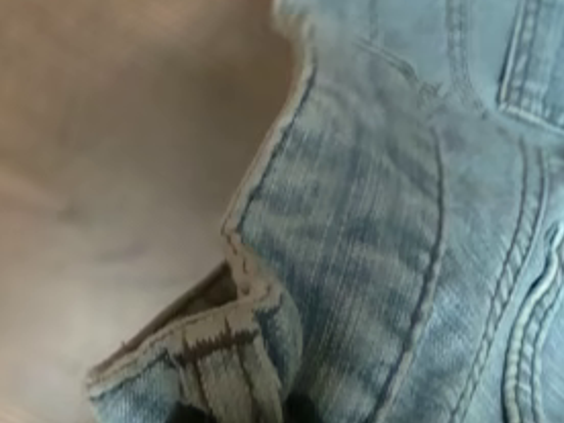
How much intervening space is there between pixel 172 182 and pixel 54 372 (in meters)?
0.12

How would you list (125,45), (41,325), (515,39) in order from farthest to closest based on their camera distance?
(41,325) → (125,45) → (515,39)

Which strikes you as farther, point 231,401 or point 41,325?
point 41,325

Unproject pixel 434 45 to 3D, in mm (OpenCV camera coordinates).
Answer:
(66, -72, 287)

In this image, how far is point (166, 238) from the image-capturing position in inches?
13.01

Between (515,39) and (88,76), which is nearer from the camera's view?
(515,39)

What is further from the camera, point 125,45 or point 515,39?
point 125,45

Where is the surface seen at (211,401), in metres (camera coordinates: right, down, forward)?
(-0.010, 0.026, 0.092)

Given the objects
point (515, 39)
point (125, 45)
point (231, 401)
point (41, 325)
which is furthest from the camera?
point (41, 325)

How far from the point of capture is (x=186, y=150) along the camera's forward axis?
319 mm

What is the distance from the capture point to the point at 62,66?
310 mm

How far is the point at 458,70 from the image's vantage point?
0.945ft

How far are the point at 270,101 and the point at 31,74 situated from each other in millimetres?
116

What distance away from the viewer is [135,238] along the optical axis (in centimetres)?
33.1

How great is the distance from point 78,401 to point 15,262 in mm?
83

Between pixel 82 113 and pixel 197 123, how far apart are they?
0.184ft

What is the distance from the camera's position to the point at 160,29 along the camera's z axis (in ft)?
1.00

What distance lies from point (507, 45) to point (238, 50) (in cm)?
11.9

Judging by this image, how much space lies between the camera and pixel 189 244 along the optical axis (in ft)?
1.09

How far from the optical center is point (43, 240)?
333 mm

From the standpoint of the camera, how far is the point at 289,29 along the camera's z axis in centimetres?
29.3

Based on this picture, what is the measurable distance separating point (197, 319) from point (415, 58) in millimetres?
219

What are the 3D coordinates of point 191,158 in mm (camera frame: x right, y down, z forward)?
(-44, -26, 320)
